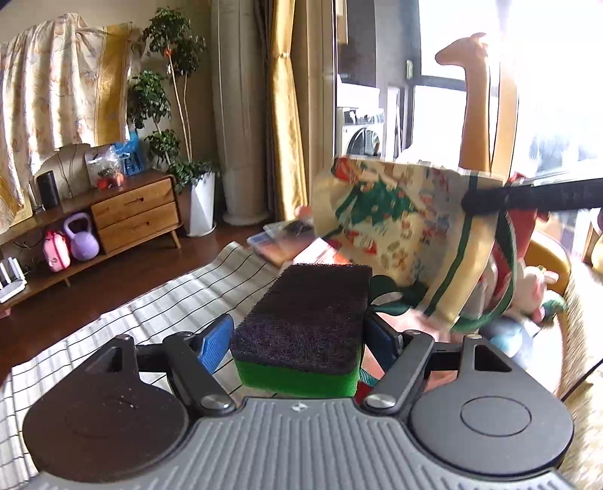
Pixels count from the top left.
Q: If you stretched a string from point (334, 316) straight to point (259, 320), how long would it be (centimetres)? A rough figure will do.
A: 4
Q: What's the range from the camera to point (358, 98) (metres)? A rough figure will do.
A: 1.82
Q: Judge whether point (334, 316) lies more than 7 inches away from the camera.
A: No.
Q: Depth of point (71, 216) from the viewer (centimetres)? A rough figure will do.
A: 110
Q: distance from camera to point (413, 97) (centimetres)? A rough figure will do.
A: 243
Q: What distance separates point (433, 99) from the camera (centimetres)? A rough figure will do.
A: 229
